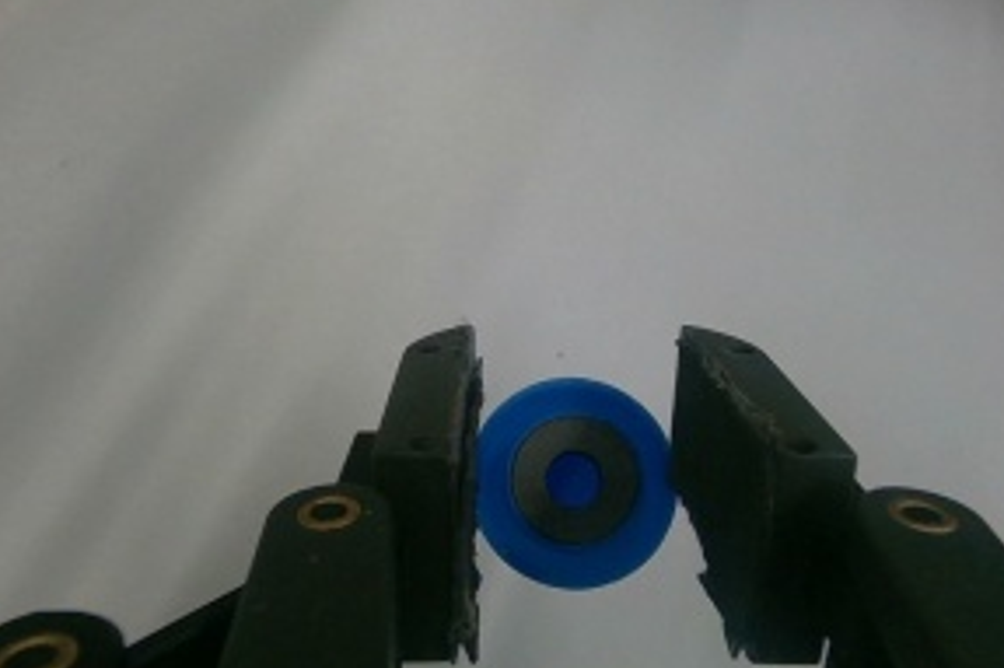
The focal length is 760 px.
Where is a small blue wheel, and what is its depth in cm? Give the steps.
Position in the image: (575, 452)
Edge pixels: (577, 379), (577, 589)
Size in the image = 589 - 379 = 210 px
Real size ≈ 2.5 cm
Depth = focal length × real size / size in the image = 760 × 2.5 / 210 = 9.0 cm
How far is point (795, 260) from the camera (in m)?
0.206
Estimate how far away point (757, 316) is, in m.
0.196
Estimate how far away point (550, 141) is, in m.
0.211
